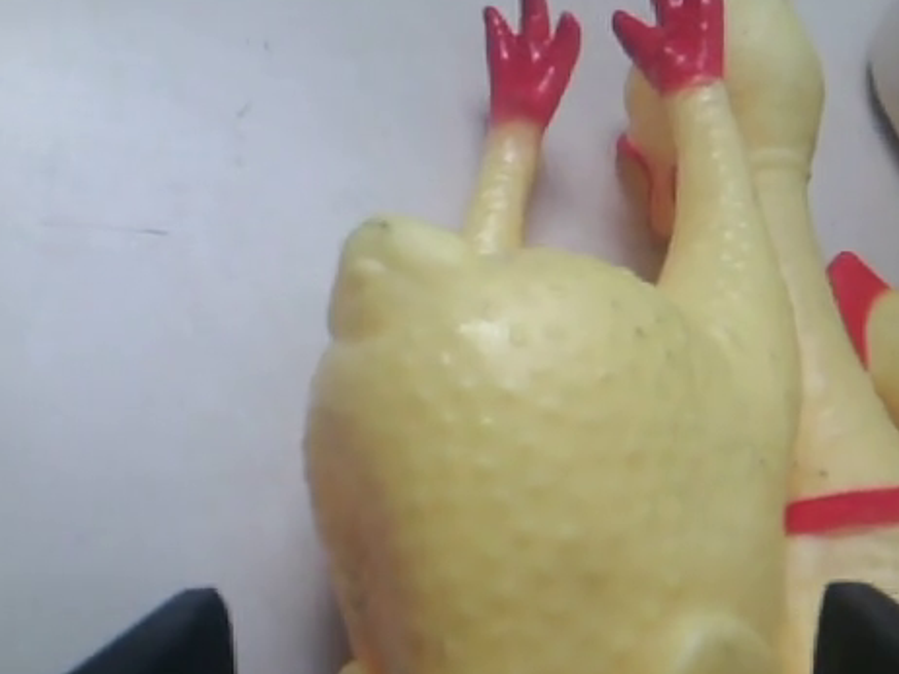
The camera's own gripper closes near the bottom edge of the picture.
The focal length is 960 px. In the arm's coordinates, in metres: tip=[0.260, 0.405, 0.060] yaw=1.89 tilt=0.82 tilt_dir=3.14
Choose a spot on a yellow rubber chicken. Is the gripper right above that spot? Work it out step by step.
Yellow rubber chicken: at (549, 447)
Spot straight below the gripper: (515, 654)
Offset right in the image ≈ 0.001 m
Offset up in the image ≈ 0.026 m
Image right, in the arm's axes = (cos(yaw), sin(yaw)) = (cos(1.89), sin(1.89)) = (-0.314, 0.949)
Image up, in the arm's axes = (-sin(yaw), cos(yaw)) = (-0.949, -0.314)
Move = offset right × image right + offset up × image up = 0.001 × (-0.314, 0.949) + 0.026 × (-0.949, -0.314) = (-0.025, -0.007) m
Goal = tip + move = (0.260, 0.405) + (-0.025, -0.007) = (0.235, 0.398) m
Length of the move = √((-0.025)² + (-0.007)²) = 0.026 m
Lined up (within 0.02 m)? 0.026 ≥ 0.02, so no
